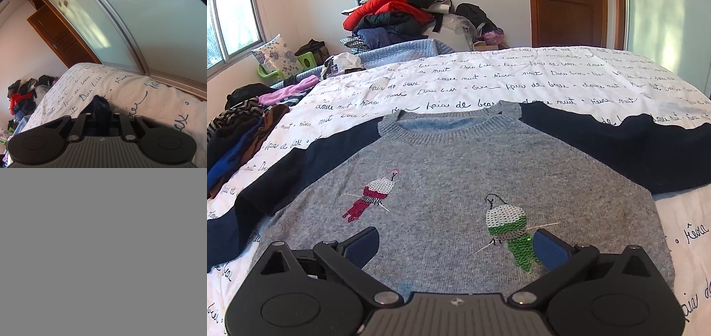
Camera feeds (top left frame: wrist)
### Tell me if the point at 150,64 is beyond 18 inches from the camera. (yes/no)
Yes

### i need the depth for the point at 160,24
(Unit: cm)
Somewhere near 33.1 centimeters.

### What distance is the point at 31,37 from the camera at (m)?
That's 1.643 meters.

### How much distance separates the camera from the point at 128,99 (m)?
Somewhere near 0.145 meters.

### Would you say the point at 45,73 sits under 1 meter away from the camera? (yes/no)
No

